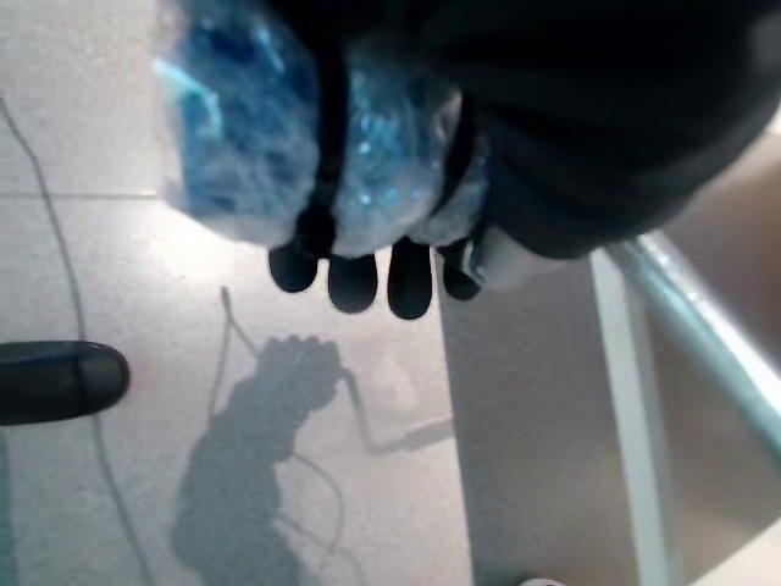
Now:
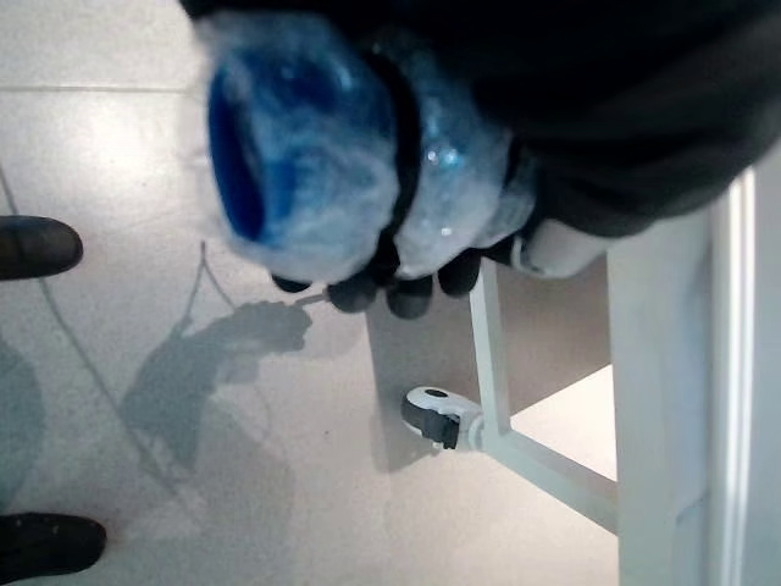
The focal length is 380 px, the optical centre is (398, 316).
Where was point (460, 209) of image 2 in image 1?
moved
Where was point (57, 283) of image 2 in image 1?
[93, 425]
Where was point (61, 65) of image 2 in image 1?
[145, 172]
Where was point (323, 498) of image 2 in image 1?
out of view
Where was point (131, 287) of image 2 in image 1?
[179, 429]
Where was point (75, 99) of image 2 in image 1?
[154, 209]
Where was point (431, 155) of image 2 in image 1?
moved
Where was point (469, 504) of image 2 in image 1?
out of view
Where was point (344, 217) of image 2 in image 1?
moved
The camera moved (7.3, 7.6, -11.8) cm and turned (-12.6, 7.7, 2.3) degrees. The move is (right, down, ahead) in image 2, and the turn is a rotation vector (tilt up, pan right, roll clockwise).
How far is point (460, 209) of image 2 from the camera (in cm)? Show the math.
In image 1: it moved, so can't triangulate
Estimated depth ≈ 8.6 cm
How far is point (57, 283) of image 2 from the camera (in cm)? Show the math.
In image 1: (93, 425)
Lens distortion: small
With the camera's turn undone = (93, 425) rotated by (12.6, -7.7, -2.3) degrees = (19, 361)
Shift in y = 361 − 283 = 78 px
Pixels from centre = 361 − 316 = 45 px
Depth = (focal length × move down − pixels from centre × move ahead) ÷ shift = (380 × 7.6 − 45 × (-11.8)) ÷ 78 = (2888 − (-531)) ÷ 78 = 3419 ÷ 78 = 43.8 cm
